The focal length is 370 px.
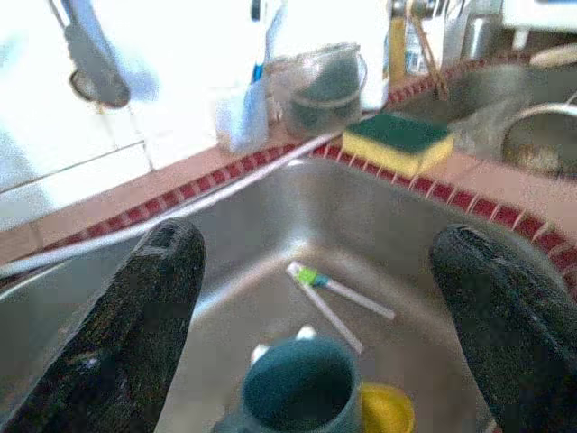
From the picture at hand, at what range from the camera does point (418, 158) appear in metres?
0.34

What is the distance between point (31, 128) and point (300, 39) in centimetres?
33.2

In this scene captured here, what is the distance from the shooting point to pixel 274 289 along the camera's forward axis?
44.7 centimetres

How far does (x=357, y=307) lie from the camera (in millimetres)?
410

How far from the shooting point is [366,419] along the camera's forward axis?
10.76 inches

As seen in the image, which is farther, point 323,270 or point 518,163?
point 518,163

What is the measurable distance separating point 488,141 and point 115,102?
0.54m

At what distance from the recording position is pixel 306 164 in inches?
16.54

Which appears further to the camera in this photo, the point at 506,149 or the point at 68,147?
the point at 506,149

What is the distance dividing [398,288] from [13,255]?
0.38 meters

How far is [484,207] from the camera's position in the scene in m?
0.30

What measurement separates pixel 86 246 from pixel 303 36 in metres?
0.37

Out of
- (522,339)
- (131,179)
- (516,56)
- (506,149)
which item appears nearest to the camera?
(522,339)

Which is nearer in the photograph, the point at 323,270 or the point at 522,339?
the point at 522,339

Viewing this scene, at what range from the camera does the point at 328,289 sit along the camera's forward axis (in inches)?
17.14

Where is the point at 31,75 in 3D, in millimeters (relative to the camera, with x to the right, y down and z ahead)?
(-226, -121, 314)

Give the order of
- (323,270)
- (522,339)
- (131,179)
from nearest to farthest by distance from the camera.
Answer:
(522,339), (131,179), (323,270)

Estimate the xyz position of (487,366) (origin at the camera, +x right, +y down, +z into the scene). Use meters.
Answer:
(0.042, 0.033, 0.076)

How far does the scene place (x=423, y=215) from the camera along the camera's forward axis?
34.4 centimetres

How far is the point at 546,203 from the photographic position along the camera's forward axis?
291mm

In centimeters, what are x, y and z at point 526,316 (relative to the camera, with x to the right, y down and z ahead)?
(4.2, 1.8, 6.4)

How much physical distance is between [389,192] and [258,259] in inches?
7.30

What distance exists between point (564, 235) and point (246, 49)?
12.81 inches
